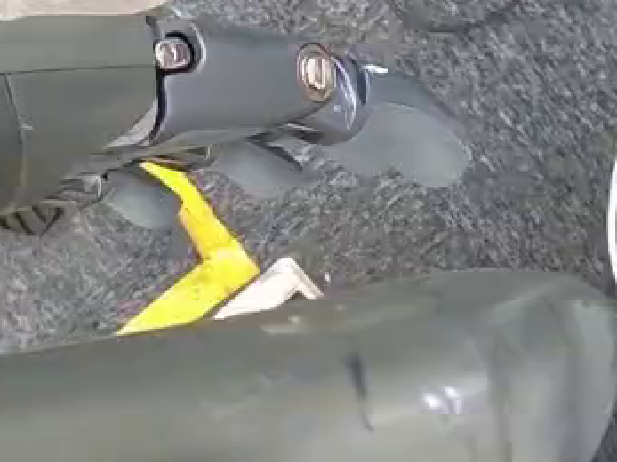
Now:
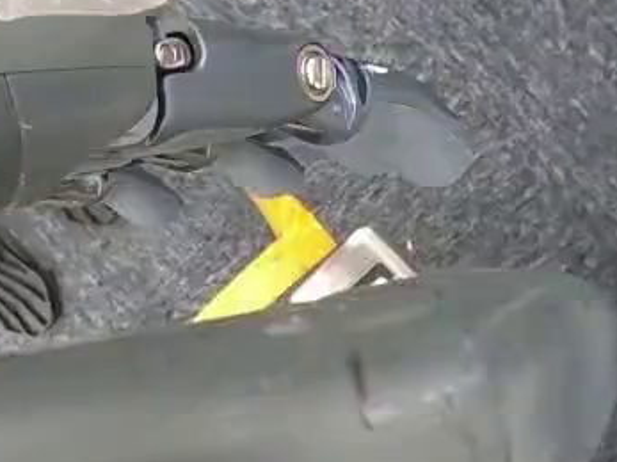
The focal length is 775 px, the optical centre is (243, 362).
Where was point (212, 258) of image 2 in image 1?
[139, 274]
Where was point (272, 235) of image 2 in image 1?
[199, 257]
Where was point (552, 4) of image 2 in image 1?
[468, 68]
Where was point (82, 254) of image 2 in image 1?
[12, 261]
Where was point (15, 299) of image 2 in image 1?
out of view
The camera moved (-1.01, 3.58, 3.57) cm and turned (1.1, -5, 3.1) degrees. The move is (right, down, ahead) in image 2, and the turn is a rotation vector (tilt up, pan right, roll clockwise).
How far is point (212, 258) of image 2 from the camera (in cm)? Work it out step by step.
Same point in image 1: (139, 274)
Lens distortion: small
With the camera's turn undone = (139, 274) rotated by (-1.1, 5, -3.1) degrees = (203, 294)
Parallax in y = 294 − 258 = 36 px
Pixels from centre = 294 − 362 = -68 px
Depth = (focal length × move down − pixels from centre × move ahead) ÷ parallax = (775 × 3.58 − (-68) × 3.57) ÷ 36 = (2774.5 − (-242.76)) ÷ 36 = 3017.26 ÷ 36 = 83.8 cm
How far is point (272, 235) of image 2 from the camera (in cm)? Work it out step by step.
Same point in image 1: (199, 257)
Lens distortion: small
With the camera's turn undone = (199, 257) rotated by (-1.1, 5, -3.1) degrees = (261, 273)
Parallax in y = 273 − 235 = 38 px
Pixels from centre = 273 − 362 = -89 px
Depth = (focal length × move down − pixels from centre × move ahead) ÷ parallax = (775 × 3.58 − (-89) × 3.57) ÷ 38 = (2774.5 − (-317.73)) ÷ 38 = 3092.23 ÷ 38 = 81.4 cm
